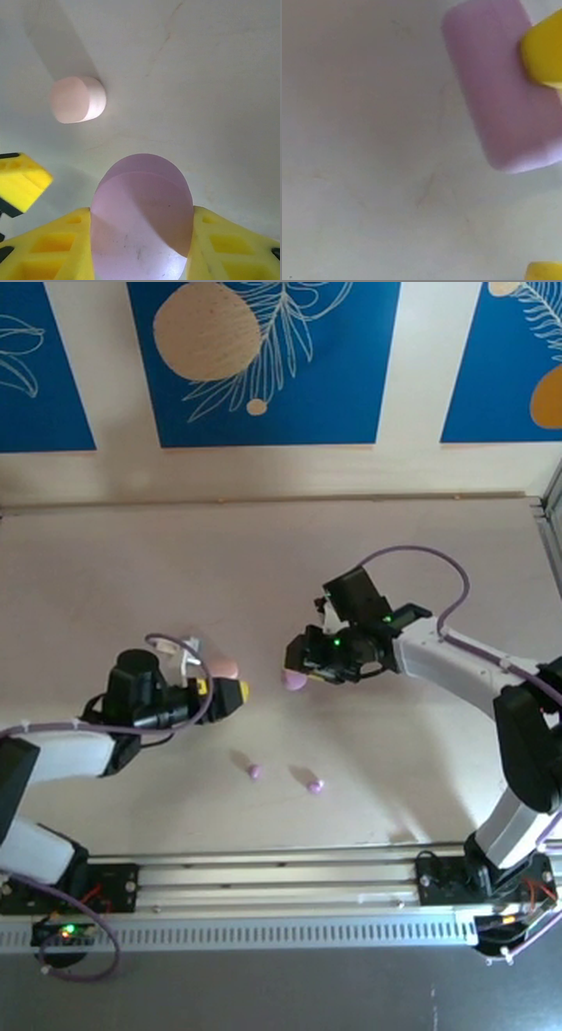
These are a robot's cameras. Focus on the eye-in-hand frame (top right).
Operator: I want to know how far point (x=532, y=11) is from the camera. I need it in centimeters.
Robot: Around 47.8 centimeters
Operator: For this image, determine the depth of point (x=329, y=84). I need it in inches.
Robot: Around 8.7 inches
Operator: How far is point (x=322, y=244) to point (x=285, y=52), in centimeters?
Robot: Around 8.2 centimeters
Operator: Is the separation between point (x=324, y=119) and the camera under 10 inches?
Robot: Yes
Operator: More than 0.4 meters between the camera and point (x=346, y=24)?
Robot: No
